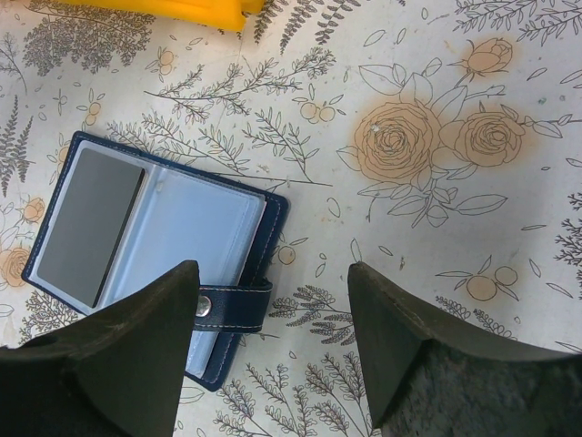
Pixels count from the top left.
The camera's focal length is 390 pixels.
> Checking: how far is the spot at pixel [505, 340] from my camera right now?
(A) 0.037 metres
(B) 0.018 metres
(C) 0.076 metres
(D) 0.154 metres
(C) 0.076 metres
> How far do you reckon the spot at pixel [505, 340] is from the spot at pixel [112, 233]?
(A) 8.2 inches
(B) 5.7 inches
(A) 8.2 inches
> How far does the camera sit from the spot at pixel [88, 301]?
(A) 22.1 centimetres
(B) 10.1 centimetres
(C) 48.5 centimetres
(A) 22.1 centimetres
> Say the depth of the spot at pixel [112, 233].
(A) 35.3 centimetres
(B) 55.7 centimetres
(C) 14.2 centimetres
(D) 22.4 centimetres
(D) 22.4 centimetres
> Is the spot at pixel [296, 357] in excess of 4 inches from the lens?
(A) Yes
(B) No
(A) Yes
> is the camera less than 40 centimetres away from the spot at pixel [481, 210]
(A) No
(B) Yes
(B) Yes
